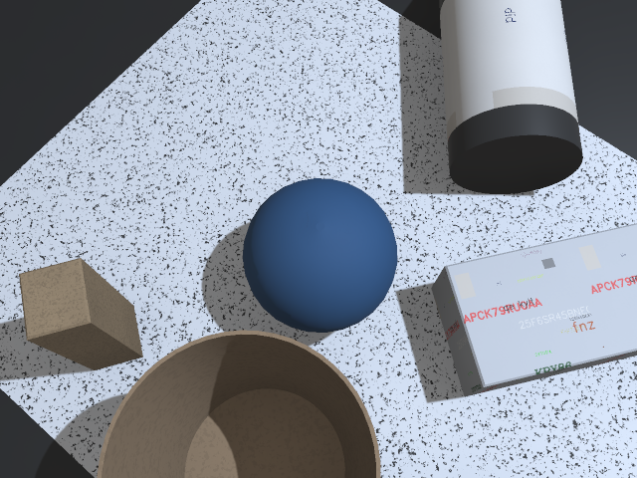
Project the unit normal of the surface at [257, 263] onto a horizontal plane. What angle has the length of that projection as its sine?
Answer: Roughly 56 degrees.
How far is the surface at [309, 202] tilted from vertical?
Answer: Roughly 67 degrees.
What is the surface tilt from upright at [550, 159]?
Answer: Roughly 0 degrees.
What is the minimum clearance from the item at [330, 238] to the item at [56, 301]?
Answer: Roughly 6 cm.
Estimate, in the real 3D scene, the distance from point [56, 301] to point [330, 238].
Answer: Roughly 10 cm.
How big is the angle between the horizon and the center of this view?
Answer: Roughly 69 degrees.
